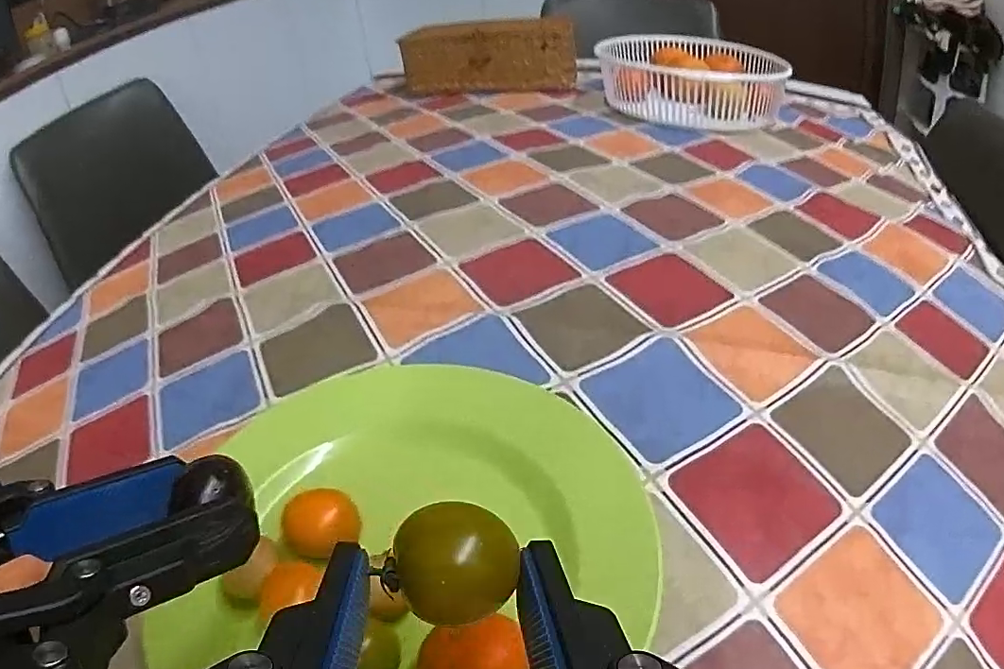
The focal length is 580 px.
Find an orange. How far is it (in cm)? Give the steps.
Position in the image: (320, 519)
Endpoints: (286, 541), (353, 502)
Size in the image = sqrt((353 - 286)^2 + (541 - 502)^2) = 78 px
Real size ≈ 3.3 cm
Distance from the camera = focal length * real size / size in the image = 580 * 3.3 / 78 = 24.5 cm
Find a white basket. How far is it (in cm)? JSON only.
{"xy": [651, 93], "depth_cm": 60.9}
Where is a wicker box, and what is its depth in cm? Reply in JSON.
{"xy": [510, 54], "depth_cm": 71.9}
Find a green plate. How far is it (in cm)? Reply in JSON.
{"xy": [405, 437], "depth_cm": 28.8}
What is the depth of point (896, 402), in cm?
26.2
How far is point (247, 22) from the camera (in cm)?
120.5
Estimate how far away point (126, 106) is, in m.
0.905
